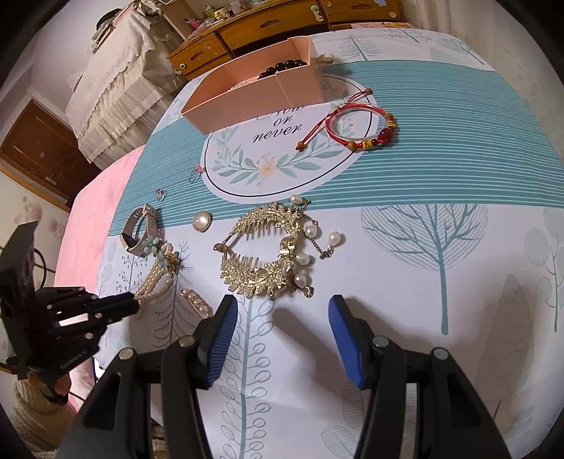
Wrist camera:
Depth comparison between the spot at column 121, row 240 and the gold hair comb at column 268, row 254: which is farther? Answer in a sentence.
Ranking the spot at column 121, row 240 and the gold hair comb at column 268, row 254 by depth, the farther comes out as the spot at column 121, row 240.
Tell me the distance between the camera and the desk at column 458, row 170. A rough figure will do. Answer in a sentence.
The desk at column 458, row 170 appears at a camera distance of 12 centimeters.
how far between the small pearl hairpin at column 197, row 300 and the pink organizer box at column 254, row 92
A rough figure will do. Reply in plain English.
Straight-line distance, the small pearl hairpin at column 197, row 300 to the pink organizer box at column 254, row 92: 21 centimeters.
